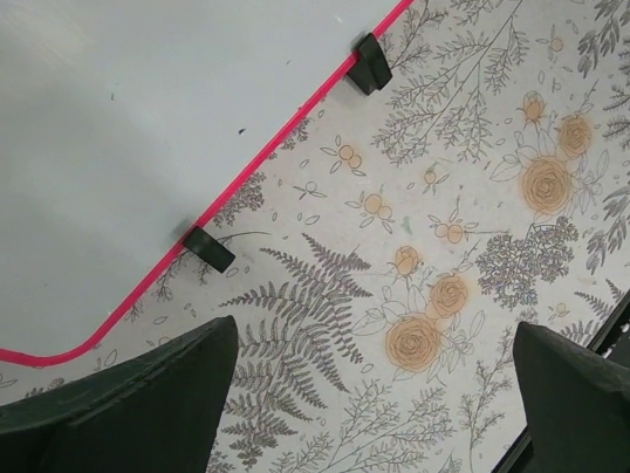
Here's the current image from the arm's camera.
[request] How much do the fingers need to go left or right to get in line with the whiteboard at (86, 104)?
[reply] Something like 117 millimeters left.
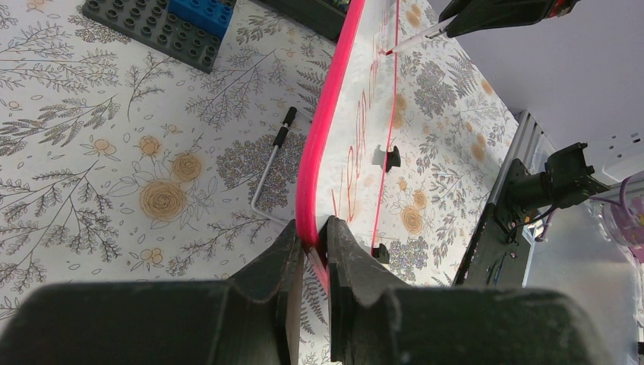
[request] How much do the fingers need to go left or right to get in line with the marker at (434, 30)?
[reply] Something like 103 millimeters right.
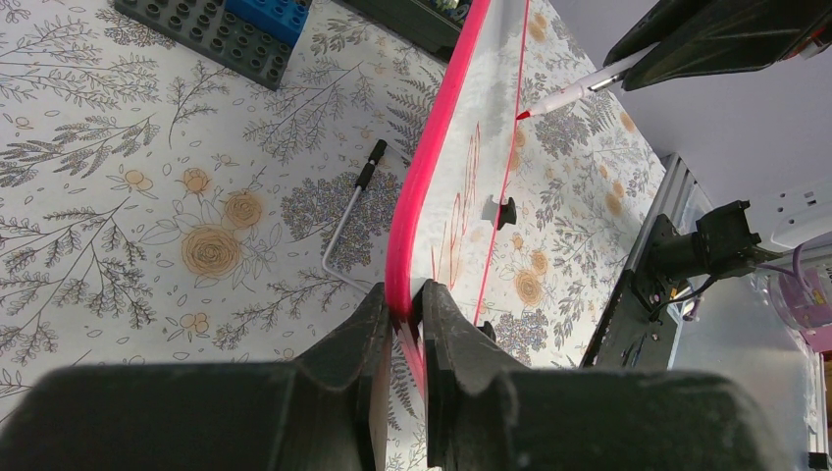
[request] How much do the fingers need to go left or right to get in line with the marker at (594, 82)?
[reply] Something like 92 millimeters right.
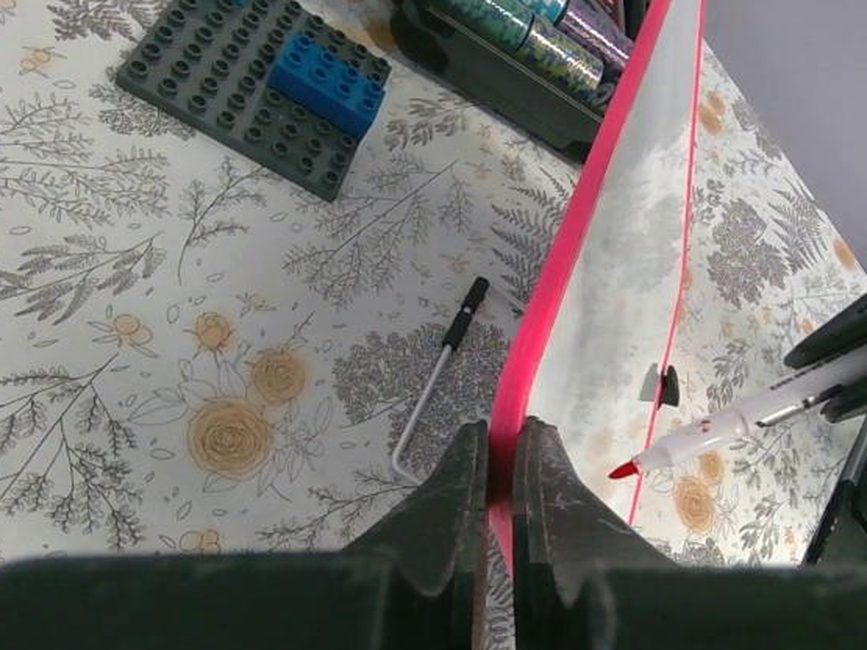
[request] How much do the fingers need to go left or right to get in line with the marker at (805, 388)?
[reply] Something like 72 millimeters right.
